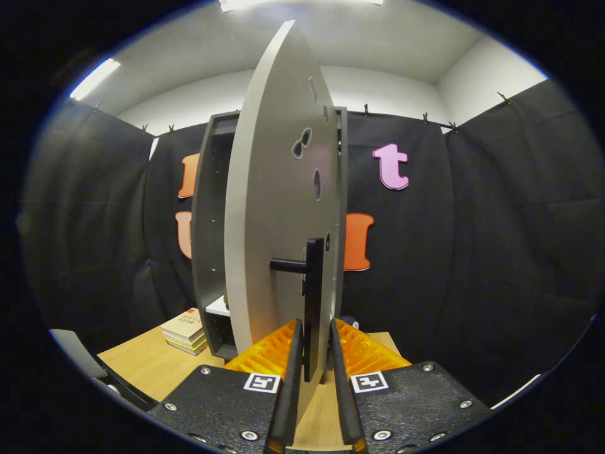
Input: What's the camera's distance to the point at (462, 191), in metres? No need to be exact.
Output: About 0.86 metres.
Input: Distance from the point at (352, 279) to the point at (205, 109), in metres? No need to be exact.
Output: About 1.77 metres.
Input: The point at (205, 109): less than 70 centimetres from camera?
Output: No.
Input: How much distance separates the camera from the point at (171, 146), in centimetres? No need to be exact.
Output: About 107 centimetres.
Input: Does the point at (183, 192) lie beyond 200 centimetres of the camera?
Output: No.
